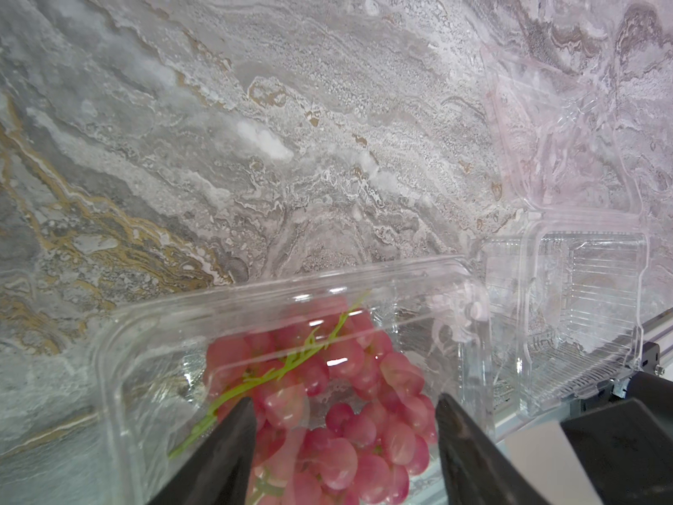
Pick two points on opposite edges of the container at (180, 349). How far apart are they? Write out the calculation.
Real size ≈ 28.1 cm
Opposite edges: (100, 409), (490, 375)
Size in pixels = √((490 - 100)² + (409 - 375)²) = 391 px
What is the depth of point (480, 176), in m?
0.240
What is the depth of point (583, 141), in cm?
30.2
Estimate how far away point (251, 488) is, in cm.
12.2
